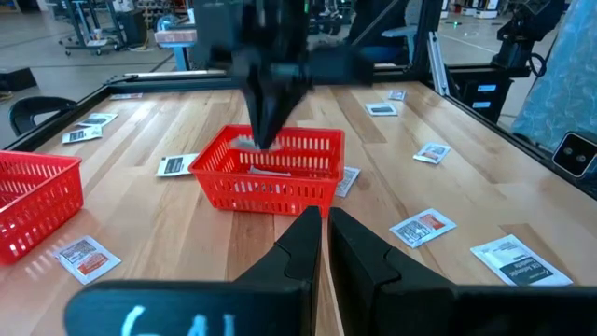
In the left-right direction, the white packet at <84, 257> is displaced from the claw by 0.213 m left.
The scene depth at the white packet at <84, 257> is 0.280 m.
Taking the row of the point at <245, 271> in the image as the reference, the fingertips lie above it.
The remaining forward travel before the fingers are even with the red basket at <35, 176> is 0.222 m.
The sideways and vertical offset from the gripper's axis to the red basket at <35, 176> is 0.315 m left and 0.068 m down.
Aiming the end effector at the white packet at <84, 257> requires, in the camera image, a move down.
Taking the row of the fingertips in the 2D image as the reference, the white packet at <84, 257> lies below it.
